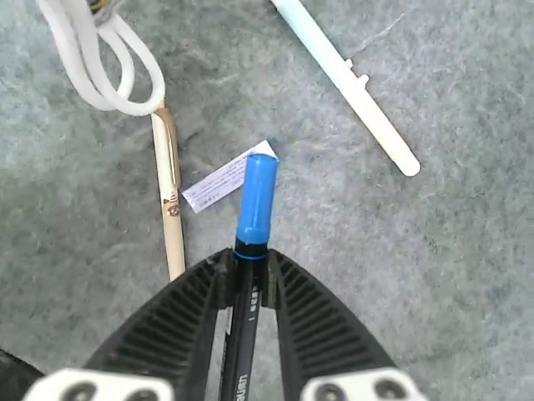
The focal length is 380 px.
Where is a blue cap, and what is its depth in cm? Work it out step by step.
Position in the image: (256, 200)
Edge pixels: (252, 244), (263, 154)
Span in the image = √((263 - 252)² + (244 - 154)²) = 91 px
Real span ≈ 3.1 cm
Depth = focal length · real span / span in the image = 380 · 3.1 / 91 = 12.9 cm
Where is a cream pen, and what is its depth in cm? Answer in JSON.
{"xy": [173, 230], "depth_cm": 24.4}
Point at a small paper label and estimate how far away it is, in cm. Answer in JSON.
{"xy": [219, 183], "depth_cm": 24.2}
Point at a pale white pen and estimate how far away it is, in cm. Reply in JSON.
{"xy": [346, 75], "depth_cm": 22.5}
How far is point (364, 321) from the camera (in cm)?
26.5
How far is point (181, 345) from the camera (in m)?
0.091
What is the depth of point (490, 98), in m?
0.239
